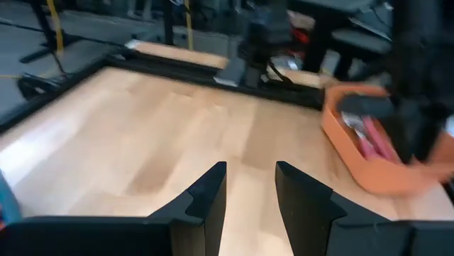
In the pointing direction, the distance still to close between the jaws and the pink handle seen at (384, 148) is 9.8 inches.
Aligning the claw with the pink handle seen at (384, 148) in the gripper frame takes 9.7 inches to the right and 4.0 inches down.
